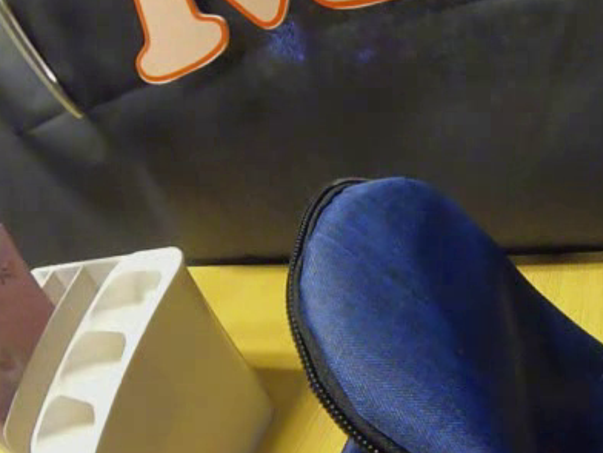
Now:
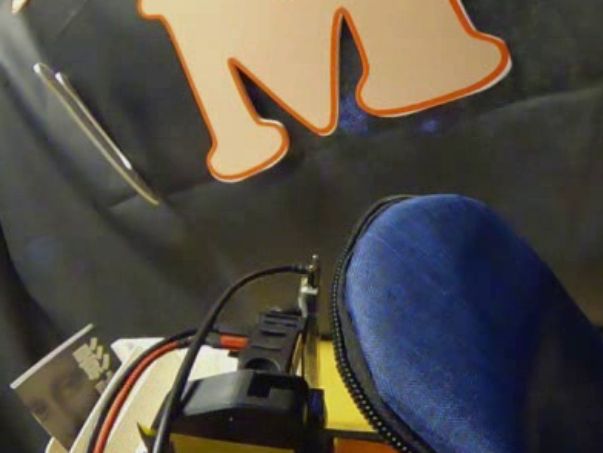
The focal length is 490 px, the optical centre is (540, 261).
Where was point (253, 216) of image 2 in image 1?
[180, 121]
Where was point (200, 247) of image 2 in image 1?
[122, 162]
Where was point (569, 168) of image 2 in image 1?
[536, 73]
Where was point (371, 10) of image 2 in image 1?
out of view
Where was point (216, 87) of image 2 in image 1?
out of view
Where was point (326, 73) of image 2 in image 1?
out of view
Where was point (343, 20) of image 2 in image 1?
out of view
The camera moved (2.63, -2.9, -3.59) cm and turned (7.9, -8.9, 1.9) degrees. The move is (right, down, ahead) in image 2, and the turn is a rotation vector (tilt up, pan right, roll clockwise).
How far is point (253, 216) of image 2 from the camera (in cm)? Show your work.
Same point in image 1: (180, 121)
Lens distortion: too large to triangulate
Depth ≈ 52.5 cm
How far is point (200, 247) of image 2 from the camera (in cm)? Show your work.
Same point in image 1: (122, 162)
Lens distortion: too large to triangulate
Depth ≈ 57.7 cm
